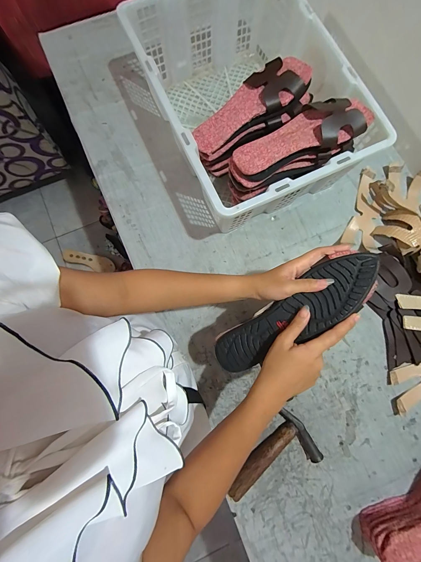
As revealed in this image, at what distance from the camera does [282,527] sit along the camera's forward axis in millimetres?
479

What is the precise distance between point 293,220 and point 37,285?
521mm

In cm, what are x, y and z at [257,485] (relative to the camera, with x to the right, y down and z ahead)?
(8.8, 38.5, 48.7)

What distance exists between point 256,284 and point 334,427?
370 millimetres

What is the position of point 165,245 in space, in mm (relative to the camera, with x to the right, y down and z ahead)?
(-100, -79, 576)

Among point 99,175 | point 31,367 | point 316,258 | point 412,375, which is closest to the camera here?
point 31,367

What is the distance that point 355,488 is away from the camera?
496 mm

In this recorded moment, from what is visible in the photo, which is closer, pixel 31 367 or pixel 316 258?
pixel 31 367

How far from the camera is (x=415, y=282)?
0.551 m

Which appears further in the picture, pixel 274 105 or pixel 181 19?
pixel 181 19

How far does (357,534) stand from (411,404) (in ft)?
0.848

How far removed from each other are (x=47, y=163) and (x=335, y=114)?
1271mm

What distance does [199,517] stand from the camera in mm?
311

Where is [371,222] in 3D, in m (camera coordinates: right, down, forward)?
(0.371, -0.135, 0.597)

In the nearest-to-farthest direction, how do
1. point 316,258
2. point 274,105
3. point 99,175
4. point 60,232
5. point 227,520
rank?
point 316,258 → point 274,105 → point 99,175 → point 227,520 → point 60,232

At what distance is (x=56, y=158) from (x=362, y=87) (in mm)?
1244

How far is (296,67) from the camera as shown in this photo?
18.58 inches

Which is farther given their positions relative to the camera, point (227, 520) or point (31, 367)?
point (227, 520)

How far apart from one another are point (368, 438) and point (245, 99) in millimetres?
692

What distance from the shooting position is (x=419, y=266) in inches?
22.05

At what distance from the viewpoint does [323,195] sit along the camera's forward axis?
24.10 inches

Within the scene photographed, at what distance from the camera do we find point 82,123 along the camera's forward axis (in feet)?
2.075

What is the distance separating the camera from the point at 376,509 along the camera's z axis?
48.0 centimetres
